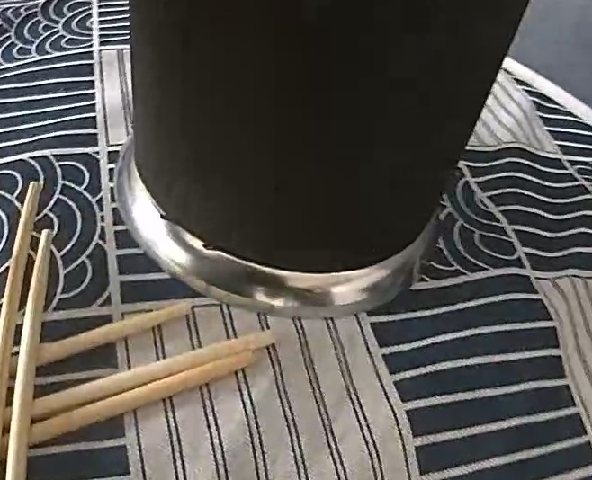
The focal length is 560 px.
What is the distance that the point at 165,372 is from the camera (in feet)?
0.472

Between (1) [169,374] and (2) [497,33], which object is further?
(1) [169,374]

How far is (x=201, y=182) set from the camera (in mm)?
148

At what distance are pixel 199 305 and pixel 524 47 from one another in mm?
258

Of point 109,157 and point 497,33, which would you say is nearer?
point 497,33

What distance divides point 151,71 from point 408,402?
0.376ft

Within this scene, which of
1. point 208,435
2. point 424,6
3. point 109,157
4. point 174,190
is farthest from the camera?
point 109,157

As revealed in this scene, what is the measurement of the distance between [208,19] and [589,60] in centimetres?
25.9

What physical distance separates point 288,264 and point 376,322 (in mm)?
34

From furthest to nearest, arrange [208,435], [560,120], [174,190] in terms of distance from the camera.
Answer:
[560,120]
[174,190]
[208,435]

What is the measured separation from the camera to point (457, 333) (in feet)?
0.573

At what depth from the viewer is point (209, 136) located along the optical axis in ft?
0.442

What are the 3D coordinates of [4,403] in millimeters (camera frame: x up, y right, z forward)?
(-41, -77, 126)

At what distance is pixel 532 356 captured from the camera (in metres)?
0.176

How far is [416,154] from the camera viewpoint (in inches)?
5.53

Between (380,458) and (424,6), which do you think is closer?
(424,6)

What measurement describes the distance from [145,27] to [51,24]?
0.177 metres

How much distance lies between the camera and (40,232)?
0.559ft

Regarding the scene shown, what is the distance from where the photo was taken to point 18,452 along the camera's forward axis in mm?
117

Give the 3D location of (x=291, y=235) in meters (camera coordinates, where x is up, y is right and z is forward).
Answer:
(0.001, -0.001, 0.153)

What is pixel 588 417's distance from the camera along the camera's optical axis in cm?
16.5

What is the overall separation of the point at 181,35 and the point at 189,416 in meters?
0.096

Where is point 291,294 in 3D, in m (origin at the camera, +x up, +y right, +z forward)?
(-0.016, -0.001, 0.165)
